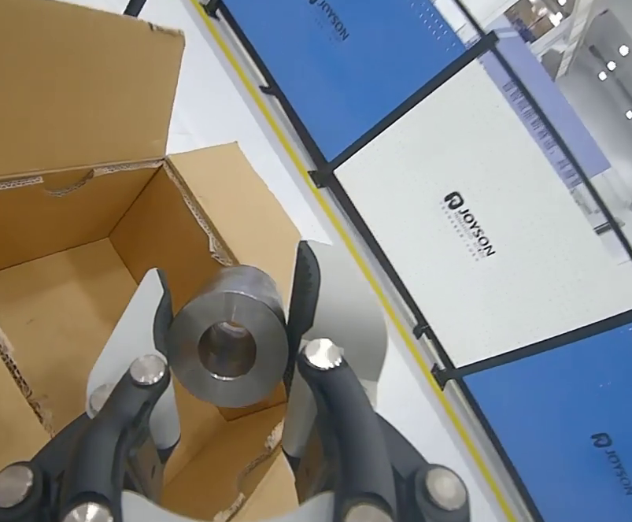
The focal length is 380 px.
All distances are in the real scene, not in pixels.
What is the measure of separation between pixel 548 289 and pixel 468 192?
645 mm

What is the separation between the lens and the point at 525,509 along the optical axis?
2.48 m

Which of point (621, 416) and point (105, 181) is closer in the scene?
point (105, 181)

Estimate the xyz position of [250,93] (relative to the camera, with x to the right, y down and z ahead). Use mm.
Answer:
(-416, -1069, 2426)

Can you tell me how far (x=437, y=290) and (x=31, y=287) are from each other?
234.9 centimetres

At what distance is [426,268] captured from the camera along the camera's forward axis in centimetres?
246.8

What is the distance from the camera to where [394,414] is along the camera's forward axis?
6.262 feet

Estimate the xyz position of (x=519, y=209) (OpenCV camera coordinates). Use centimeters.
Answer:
(106.6, -26.0, 217.6)

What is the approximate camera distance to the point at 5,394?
18.6cm

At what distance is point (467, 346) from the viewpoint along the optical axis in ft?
8.06

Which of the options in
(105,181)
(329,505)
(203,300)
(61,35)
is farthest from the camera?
(105,181)

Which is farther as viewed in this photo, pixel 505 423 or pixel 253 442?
pixel 505 423

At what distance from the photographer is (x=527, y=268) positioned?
2219 mm

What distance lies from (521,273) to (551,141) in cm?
69.5

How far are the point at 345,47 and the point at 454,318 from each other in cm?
178.8

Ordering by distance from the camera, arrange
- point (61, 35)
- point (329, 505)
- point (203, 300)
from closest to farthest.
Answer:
point (329, 505), point (203, 300), point (61, 35)

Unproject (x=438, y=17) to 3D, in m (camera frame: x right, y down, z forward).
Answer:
(0.670, -1.305, 2.124)

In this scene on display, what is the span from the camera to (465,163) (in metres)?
2.24

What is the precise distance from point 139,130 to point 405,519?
0.36 metres

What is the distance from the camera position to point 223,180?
42.6 centimetres

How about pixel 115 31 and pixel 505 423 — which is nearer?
pixel 115 31

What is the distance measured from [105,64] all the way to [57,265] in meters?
0.24

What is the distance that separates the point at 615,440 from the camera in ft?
7.19
